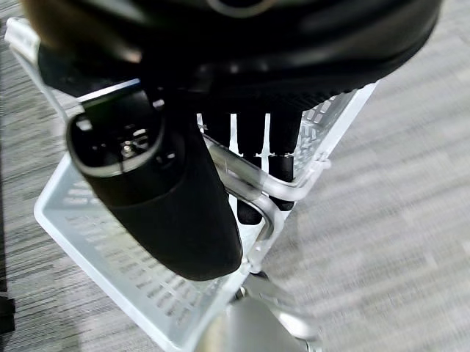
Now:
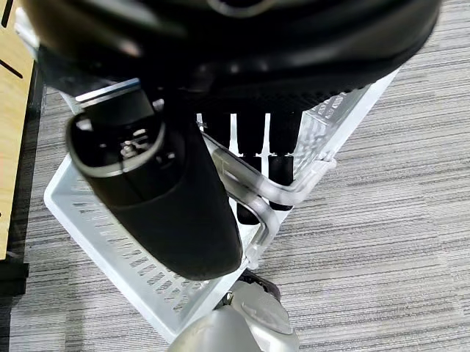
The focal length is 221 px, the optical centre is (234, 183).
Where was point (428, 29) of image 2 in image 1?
on the gripper
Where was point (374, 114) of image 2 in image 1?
hidden
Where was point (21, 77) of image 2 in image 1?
out of view
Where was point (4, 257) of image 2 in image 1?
out of view
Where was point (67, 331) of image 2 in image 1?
out of view
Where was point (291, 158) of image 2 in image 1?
on the gripper
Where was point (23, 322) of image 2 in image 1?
out of view
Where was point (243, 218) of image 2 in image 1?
on the gripper
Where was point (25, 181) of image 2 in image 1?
out of view
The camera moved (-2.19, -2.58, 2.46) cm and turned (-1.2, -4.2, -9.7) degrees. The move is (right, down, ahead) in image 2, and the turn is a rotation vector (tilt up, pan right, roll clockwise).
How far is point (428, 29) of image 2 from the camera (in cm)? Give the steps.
In image 1: it moves with the camera, so can't triangulate
Estimated depth ≈ 5.8 cm
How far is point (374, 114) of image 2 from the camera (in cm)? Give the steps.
In image 1: hidden, so can't triangulate
Estimated depth ≈ 66.3 cm
